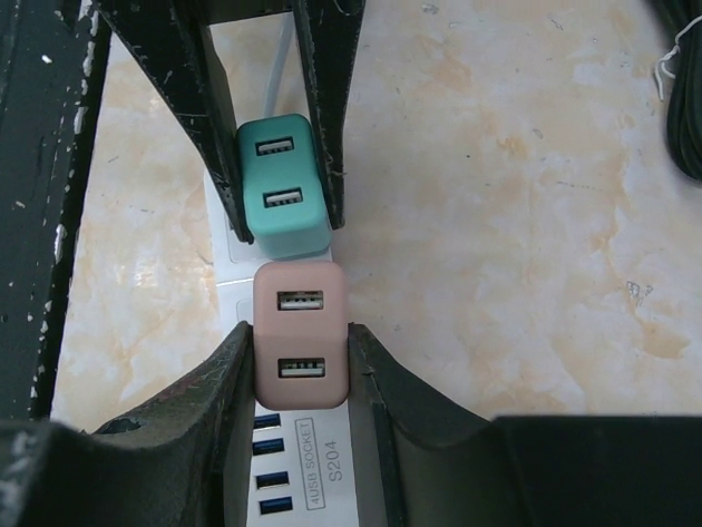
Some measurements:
Q1. Suppose the gripper picks items starting from the bottom of the frame and working up. Which of the white power strip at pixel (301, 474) or the plug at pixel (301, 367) does it pick first?
A1. the white power strip

Q2. If a robot cleared objects in order of distance from the camera, farthest first, would the plug be cleared before the white power strip?
A2. no

Q3. If this image were a map with north pointing down, which of the white power strip or the plug would lie further north?
A3. the white power strip

Q4. For an observer way out past the plug and the white power strip, facing the camera, which would be the background object, the plug or the white power strip?
A4. the plug

